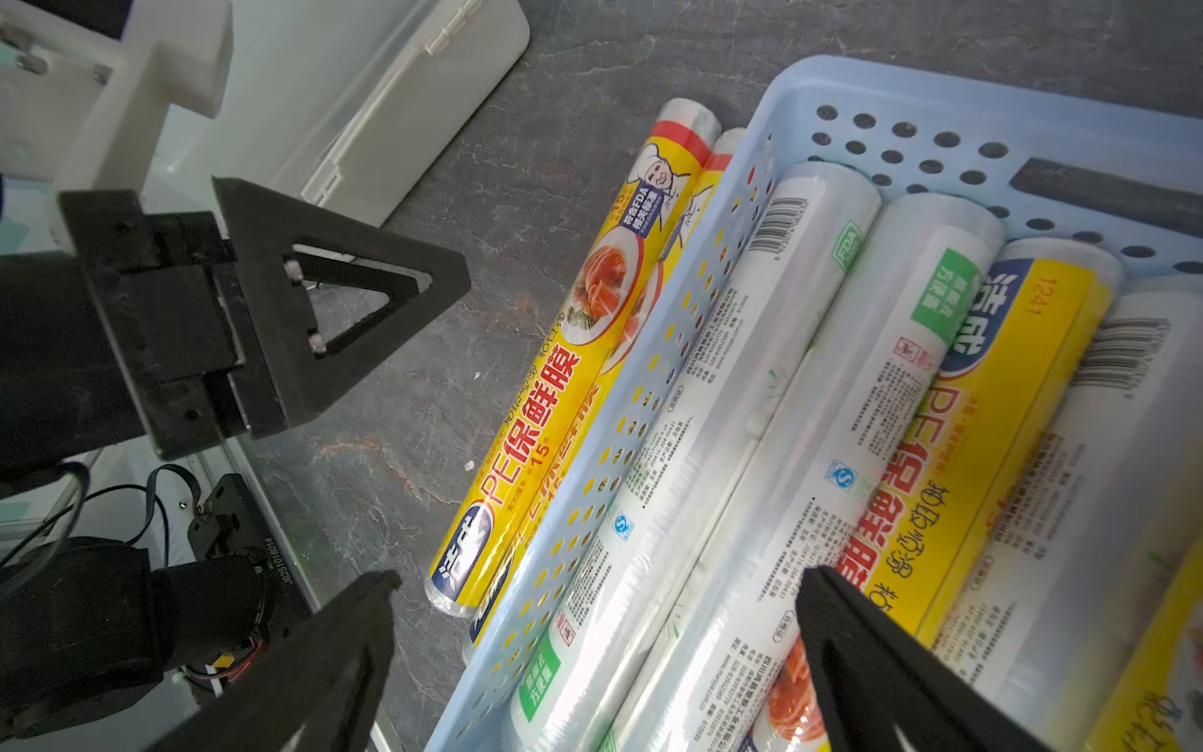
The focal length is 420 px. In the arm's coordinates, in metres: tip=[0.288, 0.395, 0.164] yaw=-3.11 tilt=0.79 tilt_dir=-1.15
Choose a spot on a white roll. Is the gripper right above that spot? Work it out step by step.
White roll: at (804, 246)
Spot straight below the gripper: (678, 543)
Offset right in the picture ≈ 0.064 m
Offset up in the picture ≈ 0.124 m
Picture right, in the arm's axes = (cos(yaw), sin(yaw)) = (cos(-3.11), sin(-3.11)) = (-1.000, -0.032)
Picture up, in the arm's axes = (-sin(yaw), cos(yaw)) = (0.032, -1.000)
Move = offset right × picture right + offset up × picture up = 0.064 × (-1.000, -0.032) + 0.124 × (0.032, -1.000) = (-0.060, -0.126) m
Target = tip + move = (0.288, 0.395) + (-0.060, -0.126) = (0.228, 0.269) m
Length of the move = √((-0.060)² + (-0.126)²) = 0.140 m
Lined up (within 0.02 m)? 0.140 ≥ 0.02, so no
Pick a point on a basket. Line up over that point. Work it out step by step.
Basket: at (1088, 170)
Spot straight below the gripper: (678, 543)
Offset right in the picture ≈ 0.152 m
Offset up in the picture ≈ 0.124 m
Picture right, in the arm's axes = (cos(yaw), sin(yaw)) = (cos(-3.11), sin(-3.11)) = (-1.000, -0.032)
Picture up, in the arm's axes = (-sin(yaw), cos(yaw)) = (0.032, -1.000)
Move = offset right × picture right + offset up × picture up = 0.152 × (-1.000, -0.032) + 0.124 × (0.032, -1.000) = (-0.148, -0.129) m
Target = tip + move = (0.288, 0.395) + (-0.148, -0.129) = (0.140, 0.266) m
Length of the move = √((-0.148)² + (-0.129)²) = 0.196 m
Lined up to begin with (within 0.02 m)? 0.196 ≥ 0.02, so no
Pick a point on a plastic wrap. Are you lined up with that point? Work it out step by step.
Plastic wrap: at (641, 223)
Spot straight below the gripper: (678, 543)
Offset right in the picture ≈ -0.015 m
Offset up in the picture ≈ 0.158 m
Picture right, in the arm's axes = (cos(yaw), sin(yaw)) = (cos(-3.11), sin(-3.11)) = (-1.000, -0.032)
Picture up, in the arm's axes = (-sin(yaw), cos(yaw)) = (0.032, -1.000)
Move = offset right × picture right + offset up × picture up = -0.015 × (-1.000, -0.032) + 0.158 × (0.032, -1.000) = (0.020, -0.158) m
Target = tip + move = (0.288, 0.395) + (0.020, -0.158) = (0.308, 0.237) m
Length of the move = √(0.020² + (-0.158)²) = 0.159 m
Lined up (within 0.02 m)? 0.159 ≥ 0.02, so no
